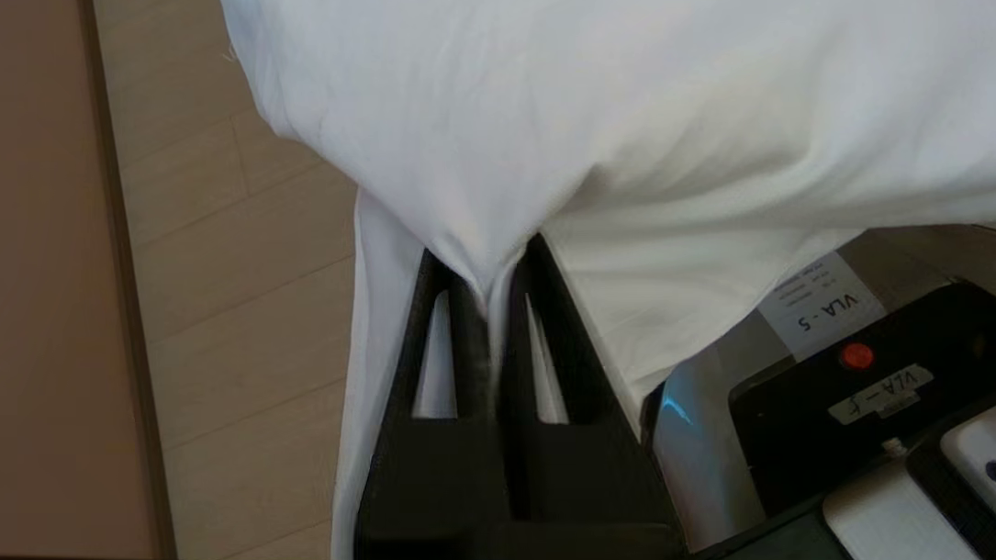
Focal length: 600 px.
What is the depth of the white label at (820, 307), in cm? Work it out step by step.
True size ≈ 10.9 cm
Edge pixels: (778, 337), (860, 280)
Size in pixels = √((860 - 778)² + (337 - 280)²) = 100 px
Depth = focal length × true size / size in pixels = 600 × 10.9 / 100 = 65.4 cm
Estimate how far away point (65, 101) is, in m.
1.189
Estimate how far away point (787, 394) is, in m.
0.623
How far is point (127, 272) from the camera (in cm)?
114.0
